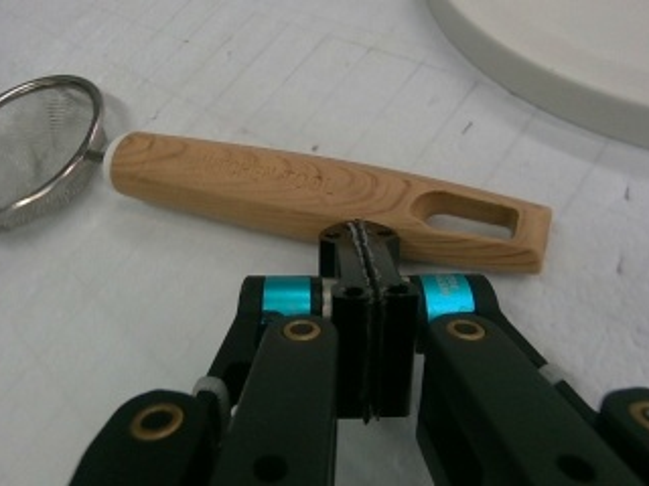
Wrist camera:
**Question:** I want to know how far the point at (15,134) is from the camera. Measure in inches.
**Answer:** 7.2

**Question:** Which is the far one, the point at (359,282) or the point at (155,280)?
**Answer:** point at (155,280)

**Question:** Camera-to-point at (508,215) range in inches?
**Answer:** 3.8

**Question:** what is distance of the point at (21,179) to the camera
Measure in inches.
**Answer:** 6.6

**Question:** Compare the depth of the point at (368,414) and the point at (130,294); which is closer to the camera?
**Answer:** point at (368,414)

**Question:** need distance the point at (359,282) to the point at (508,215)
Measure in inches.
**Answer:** 1.6

